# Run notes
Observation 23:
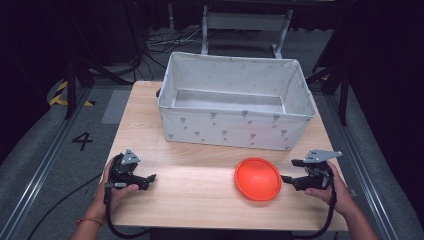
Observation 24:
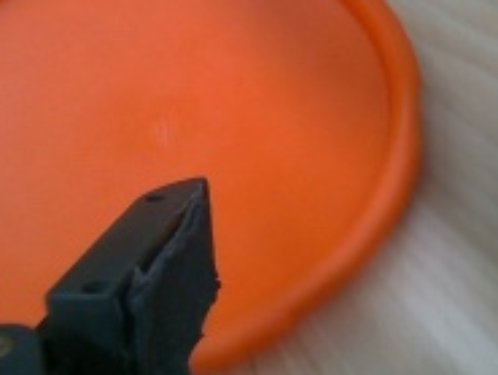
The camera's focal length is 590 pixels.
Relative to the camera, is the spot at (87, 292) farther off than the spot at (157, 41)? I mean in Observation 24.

nope

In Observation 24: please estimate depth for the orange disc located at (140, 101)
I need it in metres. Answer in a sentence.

That's 0.186 m.

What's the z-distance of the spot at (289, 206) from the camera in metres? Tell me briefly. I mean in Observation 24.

Around 0.160 m.

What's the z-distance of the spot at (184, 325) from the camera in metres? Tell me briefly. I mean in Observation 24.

0.086 m, roughly.

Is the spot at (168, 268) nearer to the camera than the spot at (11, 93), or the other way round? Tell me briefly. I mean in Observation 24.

The spot at (168, 268), it seems.

